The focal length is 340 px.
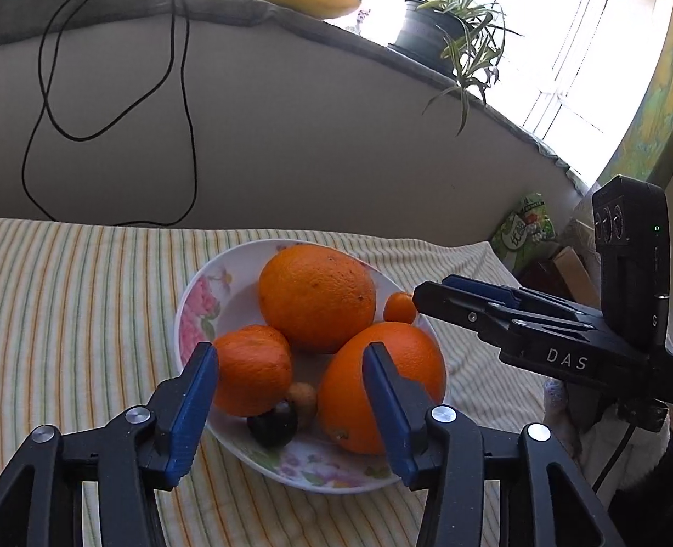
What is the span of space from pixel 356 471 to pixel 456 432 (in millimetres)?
99

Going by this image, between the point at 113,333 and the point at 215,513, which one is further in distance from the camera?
the point at 113,333

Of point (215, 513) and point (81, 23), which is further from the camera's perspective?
point (81, 23)

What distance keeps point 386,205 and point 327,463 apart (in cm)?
51.3

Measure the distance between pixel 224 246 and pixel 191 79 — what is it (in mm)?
224

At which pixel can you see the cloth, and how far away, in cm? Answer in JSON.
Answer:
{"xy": [24, 309], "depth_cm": 13.9}

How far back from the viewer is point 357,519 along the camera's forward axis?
14.9 cm

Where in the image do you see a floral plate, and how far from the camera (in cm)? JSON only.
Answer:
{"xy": [200, 304], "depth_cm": 17.8}

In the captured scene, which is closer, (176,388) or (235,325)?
(176,388)

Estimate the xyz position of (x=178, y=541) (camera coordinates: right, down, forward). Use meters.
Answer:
(-0.067, 0.126, 0.106)

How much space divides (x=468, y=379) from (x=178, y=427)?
25.2 cm

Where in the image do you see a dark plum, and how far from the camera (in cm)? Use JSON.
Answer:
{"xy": [273, 421], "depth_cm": 14.1}

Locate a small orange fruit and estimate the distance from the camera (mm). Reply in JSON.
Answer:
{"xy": [400, 306], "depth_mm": 211}

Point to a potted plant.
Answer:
(435, 30)

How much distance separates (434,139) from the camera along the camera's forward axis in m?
0.532

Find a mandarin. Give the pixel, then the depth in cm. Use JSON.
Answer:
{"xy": [250, 368], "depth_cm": 13.0}

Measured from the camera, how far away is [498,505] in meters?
0.182

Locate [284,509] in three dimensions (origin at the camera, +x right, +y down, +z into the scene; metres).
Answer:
(-0.022, 0.121, 0.141)

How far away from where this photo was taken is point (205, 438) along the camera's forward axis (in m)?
0.153

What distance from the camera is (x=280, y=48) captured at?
0.333m

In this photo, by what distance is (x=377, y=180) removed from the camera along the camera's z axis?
21.70 inches

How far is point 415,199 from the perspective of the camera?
62.5cm

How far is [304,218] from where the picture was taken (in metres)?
0.550
